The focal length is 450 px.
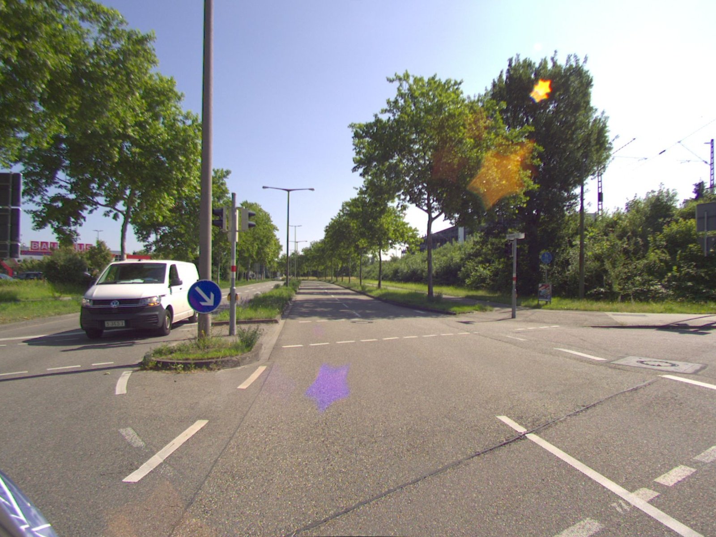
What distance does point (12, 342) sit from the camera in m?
10.5

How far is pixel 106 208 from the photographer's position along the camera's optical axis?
1027 inches

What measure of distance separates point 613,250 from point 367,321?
1962cm

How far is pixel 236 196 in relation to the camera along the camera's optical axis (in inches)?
440

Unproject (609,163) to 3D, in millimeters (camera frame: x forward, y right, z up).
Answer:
(29165, 16490, 6716)

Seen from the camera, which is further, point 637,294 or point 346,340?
point 637,294

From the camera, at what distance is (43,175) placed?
24.2 m

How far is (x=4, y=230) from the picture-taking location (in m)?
15.7

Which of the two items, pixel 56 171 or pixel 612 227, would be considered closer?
pixel 56 171

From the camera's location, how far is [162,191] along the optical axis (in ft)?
82.1

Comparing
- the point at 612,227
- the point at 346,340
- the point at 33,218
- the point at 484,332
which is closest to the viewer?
the point at 346,340

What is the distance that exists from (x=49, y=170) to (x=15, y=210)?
33.5 ft

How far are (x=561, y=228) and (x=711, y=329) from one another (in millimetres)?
19110

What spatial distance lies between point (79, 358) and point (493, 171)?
59.3ft

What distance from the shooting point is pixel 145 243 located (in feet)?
130

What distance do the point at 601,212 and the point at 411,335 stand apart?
3385cm

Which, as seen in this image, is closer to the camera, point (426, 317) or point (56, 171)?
point (426, 317)

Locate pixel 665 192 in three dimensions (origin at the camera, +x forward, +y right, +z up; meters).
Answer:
(30.18, 20.84, 5.02)

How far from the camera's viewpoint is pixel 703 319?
17897 mm

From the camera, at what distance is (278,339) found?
10877mm

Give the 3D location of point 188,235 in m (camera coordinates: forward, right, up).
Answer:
(38.67, -14.63, 2.76)

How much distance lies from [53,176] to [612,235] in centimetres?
3597

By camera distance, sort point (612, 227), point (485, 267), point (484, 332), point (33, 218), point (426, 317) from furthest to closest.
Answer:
point (485, 267), point (612, 227), point (33, 218), point (426, 317), point (484, 332)
